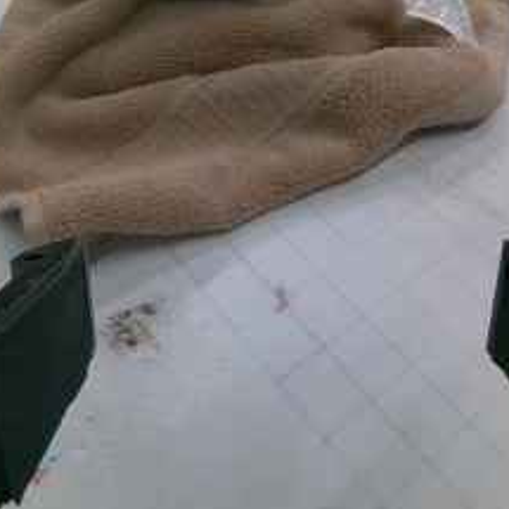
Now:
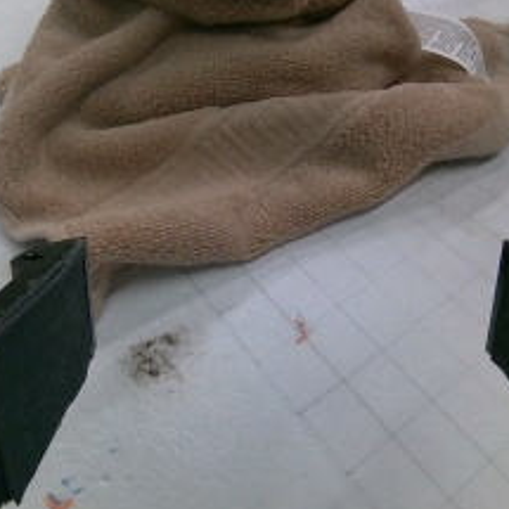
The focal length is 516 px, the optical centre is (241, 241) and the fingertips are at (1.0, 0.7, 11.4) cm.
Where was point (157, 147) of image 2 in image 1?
[136, 117]
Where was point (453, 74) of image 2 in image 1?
[439, 39]
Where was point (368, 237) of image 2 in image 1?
[351, 205]
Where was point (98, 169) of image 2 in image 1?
[76, 140]
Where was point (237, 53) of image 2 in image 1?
[216, 19]
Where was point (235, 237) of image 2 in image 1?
[214, 206]
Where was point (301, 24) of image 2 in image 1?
out of view
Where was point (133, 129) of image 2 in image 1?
[111, 98]
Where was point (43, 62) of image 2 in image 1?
[19, 32]
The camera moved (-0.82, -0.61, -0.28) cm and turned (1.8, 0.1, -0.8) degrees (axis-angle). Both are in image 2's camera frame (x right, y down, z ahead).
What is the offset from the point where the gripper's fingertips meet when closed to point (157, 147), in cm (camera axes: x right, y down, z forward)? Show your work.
Same point in image 1: (136, 117)
Lens distortion: small
With the camera's turn undone = (136, 117) rotated by (-1.8, -0.1, 0.8) degrees = (137, 133)
Shift in x = 137 - 157 = -20 px
Pixels from centre = 137 - 241 = -104 px
Depth = (focal length * move right - pixels from centre * move ahead) / shift = (516 * (-0.82) - (-104) * (-0.28)) / (-20) = (-423.12 - 29.12) / (-20) = -452.24 / (-20) = 22.6 cm
Right of the camera = (x - centre x) * depth / focal length = (157 - 241) * 22.6 / 516 = -3.7 cm
Down from the camera = (y - centre y) * depth / focal length = (147 - 241) * 22.6 / 516 = -4.1 cm
From the fingertips = (right, down, depth) - fingertips = (-3.7, -4.1, 22.6) - (1.0, 0.7, 11.4) = (-4.7, -4.8, 11.2) cm
Is that point where the fingertips would close? no
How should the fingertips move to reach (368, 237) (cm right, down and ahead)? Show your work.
Same point in image 1: (351, 205)
Lens distortion: small
With the camera's turn undone = (351, 205) rotated by (-1.8, -0.1, 0.8) degrees = (350, 223)
Shift in x = 350 - 368 = -18 px
Pixels from centre = 350 - 241 = 109 px
Depth = (focal length * move right - pixels from centre * move ahead) / shift = (516 * (-0.82) - 109 * (-0.28)) / (-18) = (-423.12 - (-30.52)) / (-18) = -392.6 / (-18) = 21.8 cm
Right of the camera = (x - centre x) * depth / focal length = (368 - 241) * 21.8 / 516 = 5.4 cm
Down from the camera = (y - centre y) * depth / focal length = (237 - 241) * 21.8 / 516 = -0.2 cm
From the fingertips = (right, down, depth) - fingertips = (5.4, -0.2, 21.8) - (1.0, 0.7, 11.4) = (4.4, -0.9, 10.4) cm
Is that point where the fingertips would close? no
